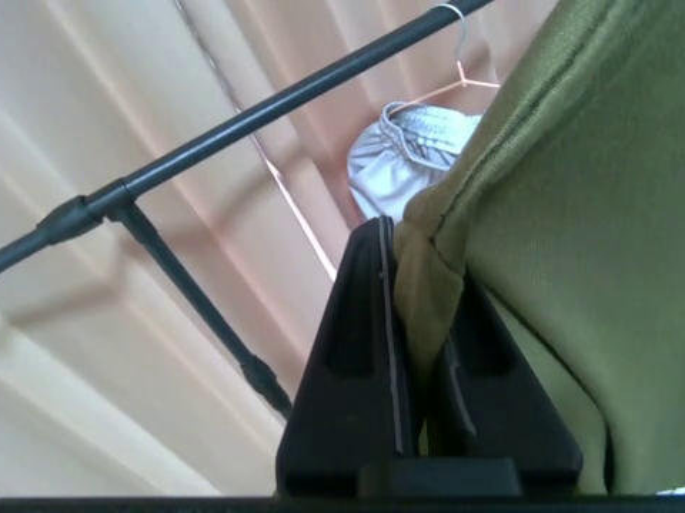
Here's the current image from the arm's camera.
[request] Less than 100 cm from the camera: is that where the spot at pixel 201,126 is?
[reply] Yes
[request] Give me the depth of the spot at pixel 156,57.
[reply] ~50.8 cm
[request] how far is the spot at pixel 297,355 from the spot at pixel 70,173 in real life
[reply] ~45.8 cm
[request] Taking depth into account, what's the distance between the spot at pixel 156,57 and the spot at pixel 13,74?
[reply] ~13.5 cm
